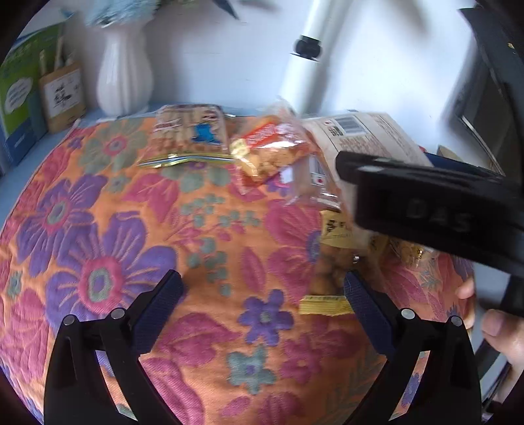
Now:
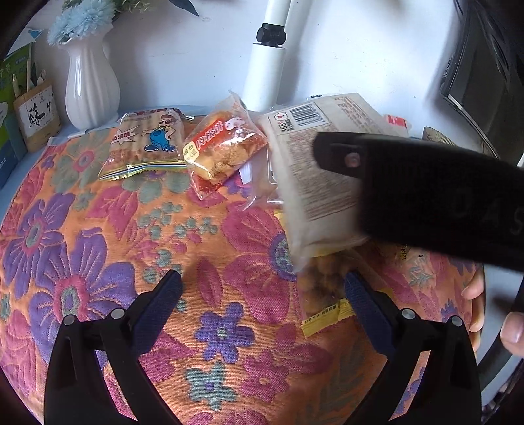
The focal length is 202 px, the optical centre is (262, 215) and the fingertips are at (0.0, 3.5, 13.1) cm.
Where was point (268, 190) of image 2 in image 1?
[309, 190]
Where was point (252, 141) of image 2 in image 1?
[299, 147]
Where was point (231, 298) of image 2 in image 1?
[273, 285]
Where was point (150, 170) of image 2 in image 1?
[193, 161]
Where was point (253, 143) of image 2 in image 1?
[300, 149]
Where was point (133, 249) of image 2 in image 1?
[175, 235]
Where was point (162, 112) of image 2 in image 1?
[205, 108]
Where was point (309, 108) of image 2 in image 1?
[351, 120]
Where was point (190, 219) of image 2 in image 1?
[233, 211]
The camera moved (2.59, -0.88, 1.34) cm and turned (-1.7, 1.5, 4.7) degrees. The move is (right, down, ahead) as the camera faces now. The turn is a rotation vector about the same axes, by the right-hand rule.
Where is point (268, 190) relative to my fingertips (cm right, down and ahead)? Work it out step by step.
In image 1: (309, 190)
Lens distortion: small
Corrected for the turn = (309, 190) rotated by (1.7, -1.5, -4.7) degrees = (301, 181)
Disparity in x = 301 - 268 = 33 px
Pixels from centre = 301 - 262 = 39 px
Depth = (focal length × move right - pixels from centre × move ahead) / disparity = (202 × 2.59 - 39 × 1.34) / 33 = (523.18 - 52.26) / 33 = 470.92 / 33 = 14.3 cm
Right of the camera = (x - centre x) × depth / focal length = (268 - 262) × 14.3 / 202 = 0.4 cm
Down from the camera = (y - centre y) × depth / focal length = (190 - 215) × 14.3 / 202 = -1.8 cm
Offset = (right, down, depth) - fingertips = (0.4, -1.8, 14.3) - (0.0, 3.5, 13.1) = (0.4, -5.3, 1.2) cm
Is that point where the fingertips would close? no
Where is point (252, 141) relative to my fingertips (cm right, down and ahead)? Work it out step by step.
In image 1: (299, 147)
Lens distortion: small
Corrected for the turn = (299, 147) rotated by (1.7, -1.5, -4.7) degrees = (288, 138)
Disparity in x = 288 - 252 = 36 px
Pixels from centre = 288 - 262 = 26 px
Depth = (focal length × move right - pixels from centre × move ahead) / disparity = (202 × 2.59 - 26 × 1.34) / 36 = (523.18 - 34.84) / 36 = 488.34 / 36 = 13.6 cm
Right of the camera ≈ -0.6 cm
Down from the camera ≈ -5.3 cm
Offset = (right, down, depth) - fingertips = (-0.6, -5.3, 13.6) - (0.0, 3.5, 13.1) = (-0.6, -8.8, 0.5) cm
Is that point where the fingertips would close? no
